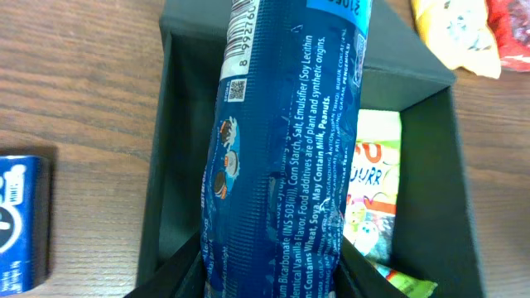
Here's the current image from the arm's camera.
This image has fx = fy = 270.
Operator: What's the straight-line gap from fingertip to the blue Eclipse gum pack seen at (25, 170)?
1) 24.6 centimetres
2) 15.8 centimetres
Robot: 2
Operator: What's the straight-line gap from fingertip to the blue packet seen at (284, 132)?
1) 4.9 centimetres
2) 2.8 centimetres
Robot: 1
